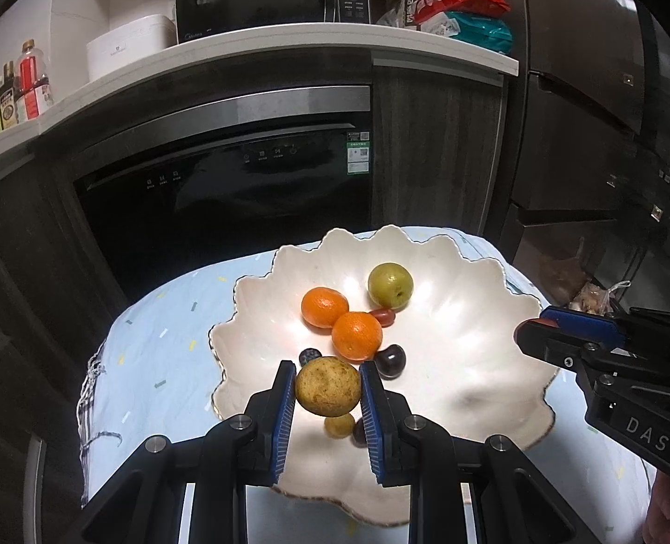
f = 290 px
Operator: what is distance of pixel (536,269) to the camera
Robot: Looks like 67.4 centimeters.
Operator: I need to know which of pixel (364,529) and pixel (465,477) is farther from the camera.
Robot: Pixel (364,529) is further.
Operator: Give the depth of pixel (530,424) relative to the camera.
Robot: The camera is 14.4 centimeters from pixel (530,424).
